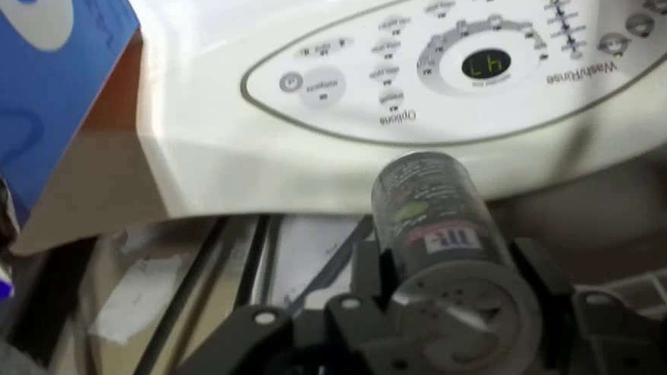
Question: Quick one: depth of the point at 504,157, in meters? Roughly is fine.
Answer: 0.37 meters

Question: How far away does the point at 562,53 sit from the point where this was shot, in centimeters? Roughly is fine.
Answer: 38 centimeters

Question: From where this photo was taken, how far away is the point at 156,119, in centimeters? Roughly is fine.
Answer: 45 centimeters

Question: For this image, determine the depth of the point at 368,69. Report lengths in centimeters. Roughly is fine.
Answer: 41 centimeters

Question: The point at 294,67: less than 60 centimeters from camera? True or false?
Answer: True

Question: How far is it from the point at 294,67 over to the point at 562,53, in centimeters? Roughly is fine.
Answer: 19 centimeters

